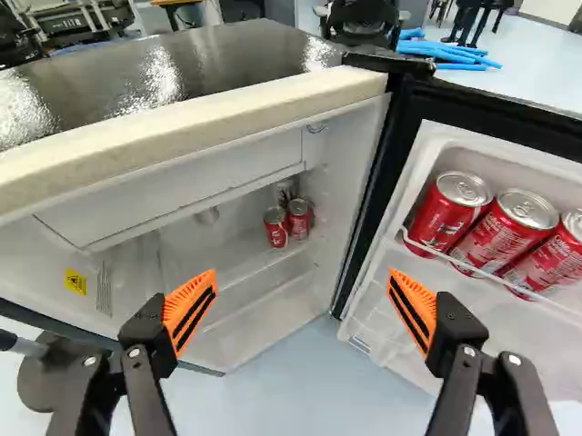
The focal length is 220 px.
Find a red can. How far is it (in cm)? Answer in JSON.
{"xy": [457, 197], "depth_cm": 21.5}
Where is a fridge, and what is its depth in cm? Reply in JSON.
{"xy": [85, 256], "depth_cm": 29.0}
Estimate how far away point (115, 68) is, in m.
0.25
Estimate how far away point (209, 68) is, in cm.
24.1
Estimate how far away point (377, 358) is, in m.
0.68
